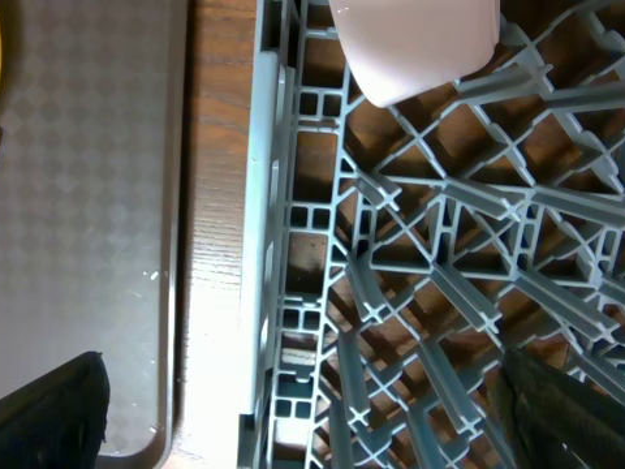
Input: Is the grey lattice plastic rack located at x=333, y=411 on the gripper's right or left side?
Output: right
Input: Along the approach direction, how far must the gripper still advance to reach the grey lattice plastic rack located at x=333, y=411 in centimeters?
Output: 13.6 cm
Input: What's the image-vertical offset of the grey lattice plastic rack located at x=333, y=411 from the gripper's line in the wrist camera in centimeters?
Output: 15.4 cm down
